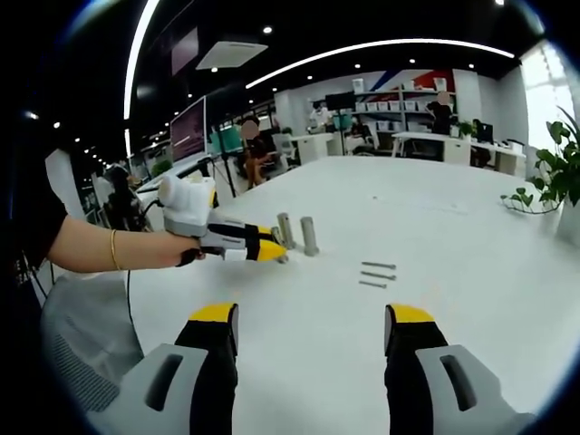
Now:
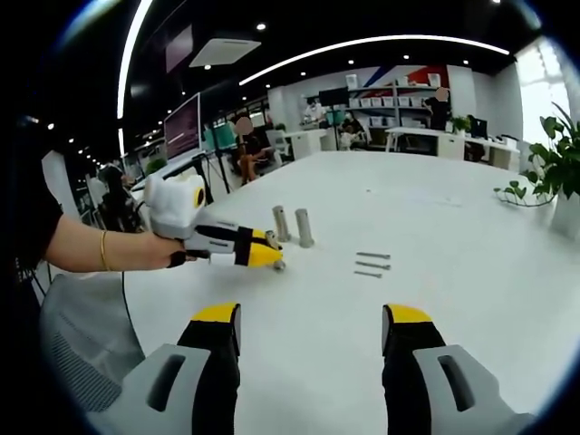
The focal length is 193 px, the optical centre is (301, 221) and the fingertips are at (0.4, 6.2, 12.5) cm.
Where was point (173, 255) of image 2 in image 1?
[184, 253]
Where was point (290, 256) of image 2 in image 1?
[294, 263]
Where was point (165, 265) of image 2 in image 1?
[175, 264]
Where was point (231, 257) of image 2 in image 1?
[243, 253]
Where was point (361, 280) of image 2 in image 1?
[366, 289]
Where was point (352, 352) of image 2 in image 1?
[355, 358]
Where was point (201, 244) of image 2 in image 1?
[215, 241]
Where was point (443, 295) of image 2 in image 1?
[448, 304]
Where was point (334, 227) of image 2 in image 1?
[340, 235]
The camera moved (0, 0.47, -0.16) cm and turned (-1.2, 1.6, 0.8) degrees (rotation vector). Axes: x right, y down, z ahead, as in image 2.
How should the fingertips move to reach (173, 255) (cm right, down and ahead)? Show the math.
In image 1: (184, 253)
Lens distortion: too large to triangulate
Depth by eye ≈ 21.2 cm
Right of the camera ≈ -17.1 cm
Down from the camera ≈ 4.5 cm
From the fingertips = (right, down, depth) - fingertips = (-17.1, 4.5, 21.2) - (0.4, 6.2, 12.5) = (-17.5, -1.7, 8.7) cm
Between the fingers? no
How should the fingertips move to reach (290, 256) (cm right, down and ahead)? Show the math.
In image 1: (294, 263)
Lens distortion: small
With the camera's turn undone = (294, 263) rotated by (1.2, -1.6, -0.8) degrees = (289, 259)
Shift in y = 259 - 256 = 3 px, too small to triangulate
Depth by eye ≈ 31.1 cm
Right of the camera ≈ -1.9 cm
Down from the camera ≈ 5.8 cm
From the fingertips = (right, down, depth) - fingertips = (-1.9, 5.8, 31.1) - (0.4, 6.2, 12.5) = (-2.3, -0.4, 18.6) cm
Between the fingers? no
